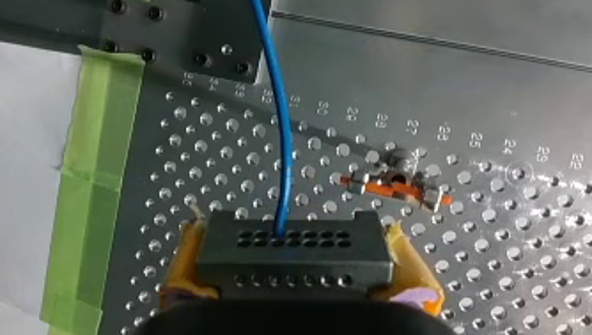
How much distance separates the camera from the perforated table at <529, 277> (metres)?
It's 0.343 meters away.
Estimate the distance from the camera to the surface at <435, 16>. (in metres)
Roughly 0.341 meters.
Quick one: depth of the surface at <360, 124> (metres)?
It's roughly 0.356 meters from the lens.
